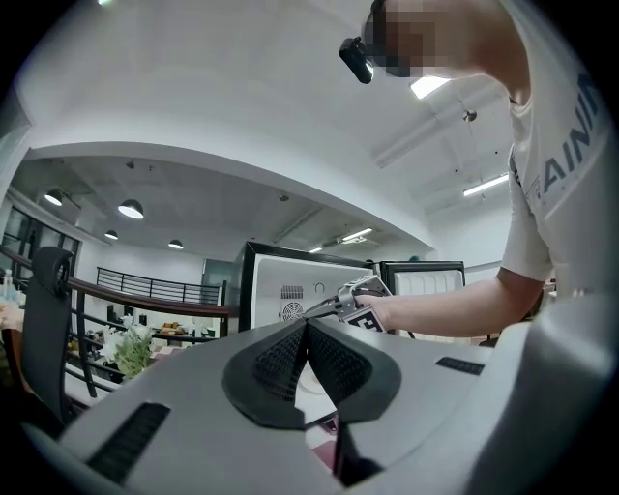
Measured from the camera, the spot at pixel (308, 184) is 134 cm away.
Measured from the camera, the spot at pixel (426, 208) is 339 cm away.
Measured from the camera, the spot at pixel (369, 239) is 476 cm away.
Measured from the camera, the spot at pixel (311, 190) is 140 cm away.
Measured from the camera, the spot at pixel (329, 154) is 170 cm away.
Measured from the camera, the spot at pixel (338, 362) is 7 cm away.
